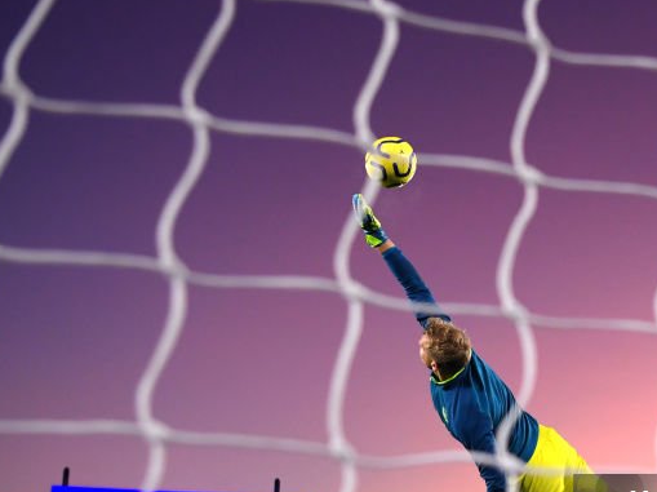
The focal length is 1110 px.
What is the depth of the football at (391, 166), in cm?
537.9
